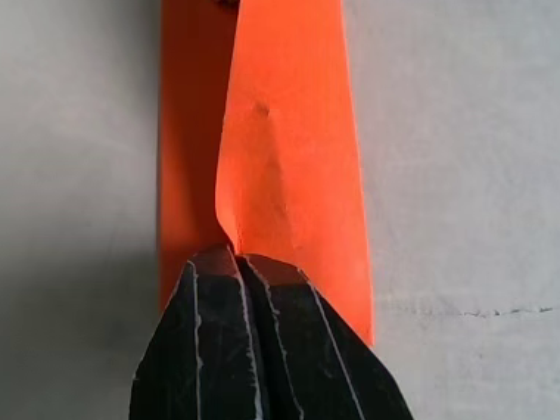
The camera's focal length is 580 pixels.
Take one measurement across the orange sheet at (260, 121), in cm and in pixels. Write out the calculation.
True span ≈ 4.1 cm
Edges: (160, 126), (353, 117)
Span in the image = sqrt((353 - 160)^2 + (126 - 117)^2) = 193 px
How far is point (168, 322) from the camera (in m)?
0.071
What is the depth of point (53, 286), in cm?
11.5
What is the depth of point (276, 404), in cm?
6.3
